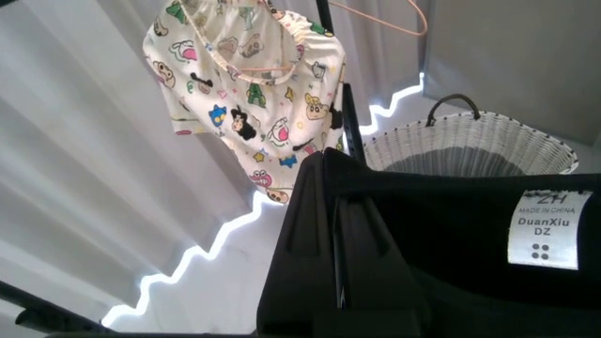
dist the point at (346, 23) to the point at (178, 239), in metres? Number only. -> 1.13
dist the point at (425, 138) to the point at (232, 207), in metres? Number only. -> 0.85
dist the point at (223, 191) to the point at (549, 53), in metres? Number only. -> 1.39
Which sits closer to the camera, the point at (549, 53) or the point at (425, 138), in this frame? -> point at (425, 138)
